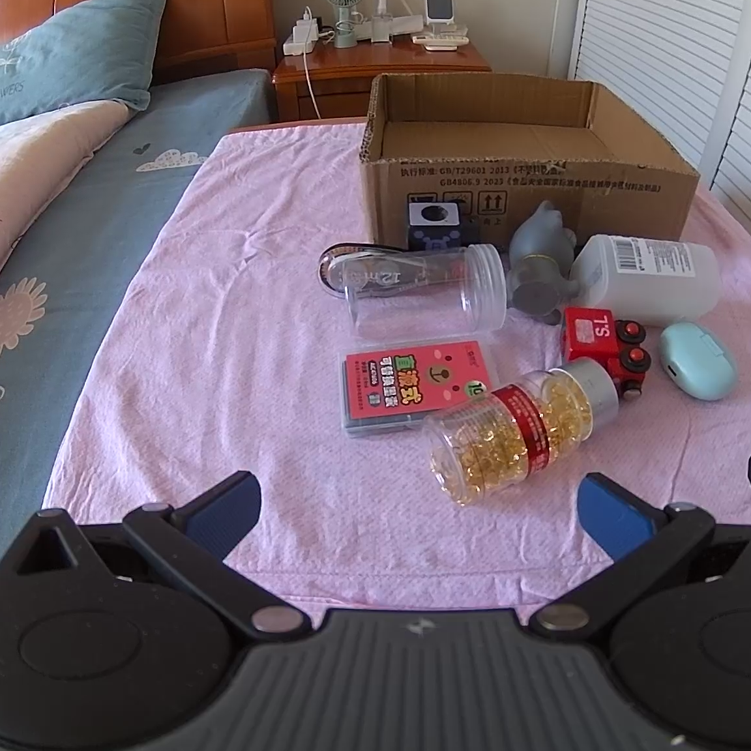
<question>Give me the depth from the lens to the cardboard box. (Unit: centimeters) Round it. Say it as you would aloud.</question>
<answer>Forty-six centimetres</answer>
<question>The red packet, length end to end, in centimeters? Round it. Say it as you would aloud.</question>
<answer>Eight centimetres</answer>
